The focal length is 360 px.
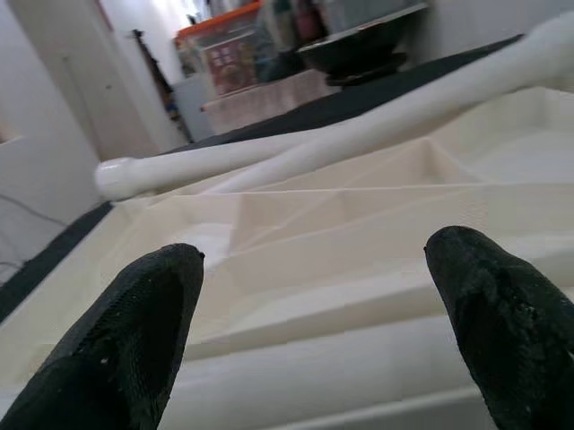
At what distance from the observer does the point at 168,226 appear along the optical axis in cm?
34.7

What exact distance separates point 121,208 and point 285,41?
32.52 inches

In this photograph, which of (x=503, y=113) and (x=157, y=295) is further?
(x=503, y=113)

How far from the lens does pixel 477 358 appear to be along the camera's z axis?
7.6 centimetres

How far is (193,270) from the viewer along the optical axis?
0.09 meters

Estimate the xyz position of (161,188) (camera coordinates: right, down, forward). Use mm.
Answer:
(-134, -20, 386)

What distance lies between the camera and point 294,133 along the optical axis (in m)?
0.36

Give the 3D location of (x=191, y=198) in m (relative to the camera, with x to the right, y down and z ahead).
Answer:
(-0.089, -0.008, 0.336)

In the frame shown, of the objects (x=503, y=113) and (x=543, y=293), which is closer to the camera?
(x=543, y=293)

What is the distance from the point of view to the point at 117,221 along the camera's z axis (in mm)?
364

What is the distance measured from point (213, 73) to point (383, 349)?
1.18m

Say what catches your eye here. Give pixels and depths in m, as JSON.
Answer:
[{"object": "orange-lidded storage box", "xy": [232, 53], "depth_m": 1.135}]

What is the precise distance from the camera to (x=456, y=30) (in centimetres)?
90.0

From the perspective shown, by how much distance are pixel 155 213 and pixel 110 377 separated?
29.8 cm

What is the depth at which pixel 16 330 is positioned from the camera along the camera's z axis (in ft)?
0.74

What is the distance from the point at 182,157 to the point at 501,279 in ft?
1.16

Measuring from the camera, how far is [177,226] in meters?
0.35
